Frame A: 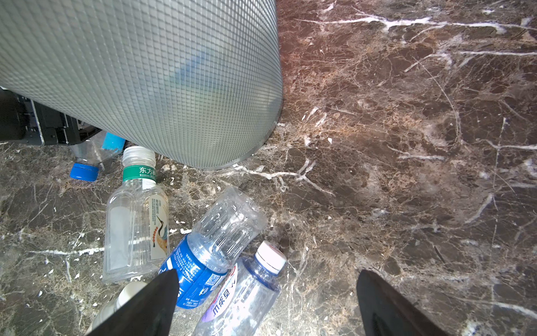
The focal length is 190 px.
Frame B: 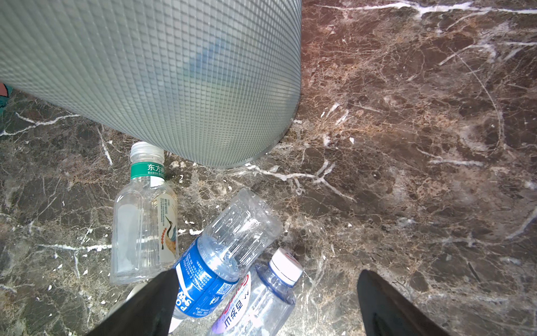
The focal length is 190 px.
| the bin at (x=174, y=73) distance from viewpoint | 4.2 in |
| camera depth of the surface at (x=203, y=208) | 10.4 in |
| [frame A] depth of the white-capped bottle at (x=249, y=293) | 7.2 in |
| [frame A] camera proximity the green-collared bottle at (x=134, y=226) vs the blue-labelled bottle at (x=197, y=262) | The blue-labelled bottle |
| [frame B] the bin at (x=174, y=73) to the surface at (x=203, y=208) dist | 7.4 in |
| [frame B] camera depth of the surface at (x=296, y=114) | 10.3 in |
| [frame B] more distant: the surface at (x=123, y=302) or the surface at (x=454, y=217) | The surface at (x=123, y=302) |
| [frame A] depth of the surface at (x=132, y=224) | 8.8 in |
